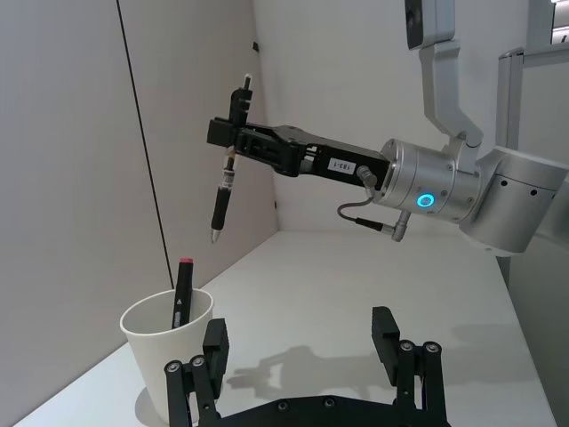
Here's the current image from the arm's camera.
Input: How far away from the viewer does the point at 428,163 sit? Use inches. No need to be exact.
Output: Roughly 11 in from the viewpoint.
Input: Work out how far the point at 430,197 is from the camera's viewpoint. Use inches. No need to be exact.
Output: Around 11 in.
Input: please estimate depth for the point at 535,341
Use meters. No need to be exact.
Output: It's 0.69 m away.
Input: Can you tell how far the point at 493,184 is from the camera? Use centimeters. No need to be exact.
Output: It's about 28 cm away.
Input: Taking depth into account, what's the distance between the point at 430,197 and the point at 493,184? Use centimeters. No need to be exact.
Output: Around 5 cm.
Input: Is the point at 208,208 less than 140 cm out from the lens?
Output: Yes.
